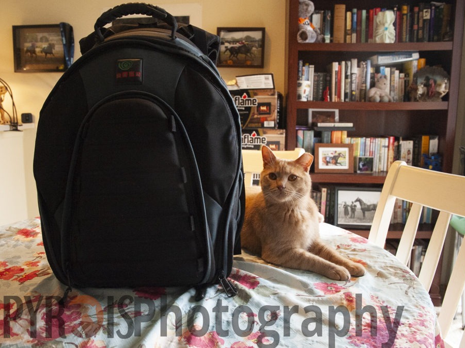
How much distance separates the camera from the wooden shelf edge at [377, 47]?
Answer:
Roughly 2.19 metres.
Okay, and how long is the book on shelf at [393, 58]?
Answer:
It measures roughly 0.25 metres.
